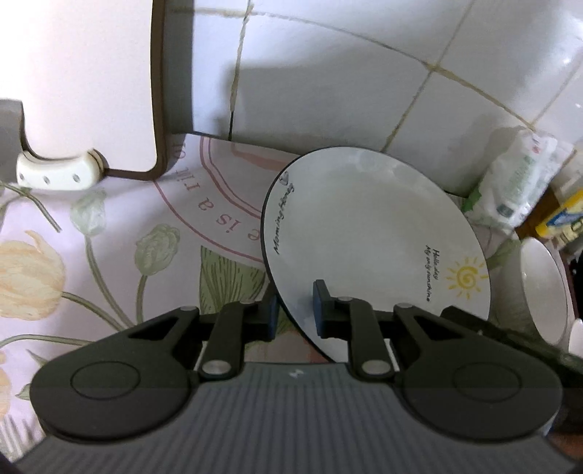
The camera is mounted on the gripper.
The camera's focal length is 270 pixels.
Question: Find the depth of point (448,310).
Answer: 0.166 metres

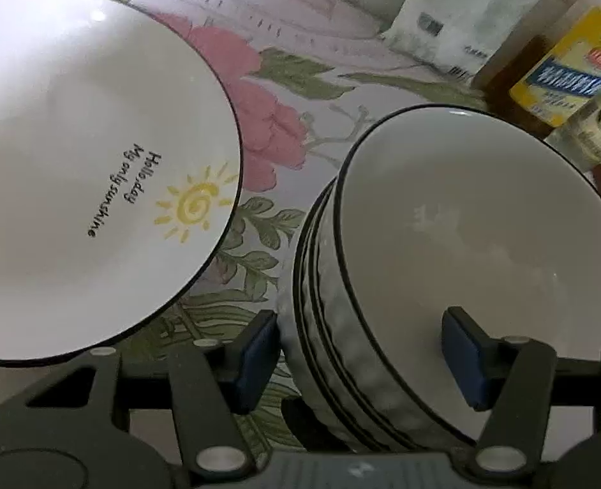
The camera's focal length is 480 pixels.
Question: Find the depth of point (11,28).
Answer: 0.210 metres

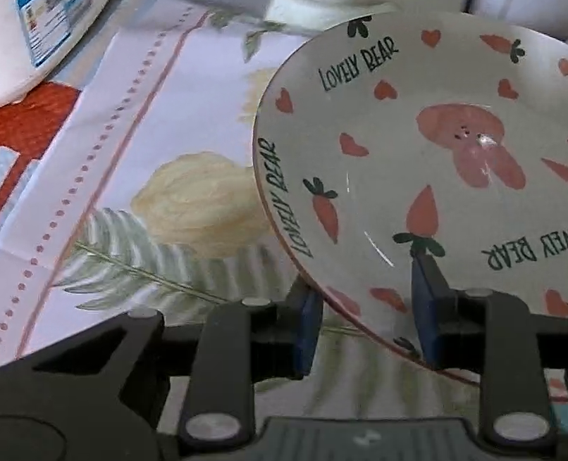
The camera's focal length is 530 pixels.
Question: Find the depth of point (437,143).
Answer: 0.207 metres

